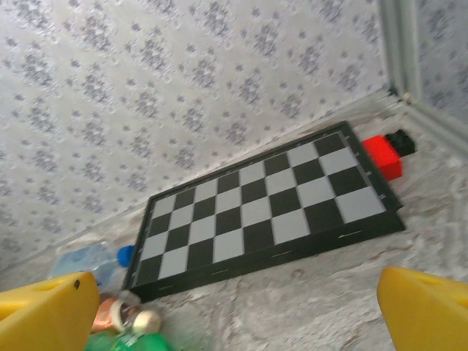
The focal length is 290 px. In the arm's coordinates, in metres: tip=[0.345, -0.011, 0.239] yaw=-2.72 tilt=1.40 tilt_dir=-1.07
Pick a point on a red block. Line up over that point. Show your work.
Red block: at (382, 156)
Going straight down, the gripper lands: below the image
Gap right in the image ≈ 0.119 m
Gap up in the image ≈ 0.249 m
Image right, in the arm's axes = (cos(yaw), sin(yaw)) = (cos(-2.72), sin(-2.72)) = (-0.912, -0.409)
Image up, in the arm's axes = (-sin(yaw), cos(yaw)) = (0.409, -0.912)
Move = gap right × image right + gap up × image up = 0.119 × (-0.912, -0.409) + 0.249 × (0.409, -0.912) = (-0.007, -0.276) m
New position = tip + move = (0.345, -0.011) + (-0.007, -0.276) = (0.338, -0.287) m
Distance to move = √((-0.007)² + (-0.276)²) = 0.276 m
Already lined up (within 0.02 m)? 0.276 ≥ 0.02, so no
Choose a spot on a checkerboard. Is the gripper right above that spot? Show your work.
Checkerboard: at (263, 212)
Going straight down, the gripper lands: below the image
Gap right in the image ≈ -0.043 m
Gap up in the image ≈ 0.212 m
Image right, in the arm's axes = (cos(yaw), sin(yaw)) = (cos(-2.72), sin(-2.72)) = (-0.912, -0.409)
Image up, in the arm's axes = (-sin(yaw), cos(yaw)) = (0.409, -0.912)
Move = gap right × image right + gap up × image up = -0.043 × (-0.912, -0.409) + 0.212 × (0.409, -0.912) = (0.126, -0.176) m
New position = tip + move = (0.345, -0.011) + (0.126, -0.176) = (0.471, -0.187) m
Distance to move = √(0.126² + (-0.176)²) = 0.216 m
Lined up (within 0.02 m)? 0.216 ≥ 0.02, so no
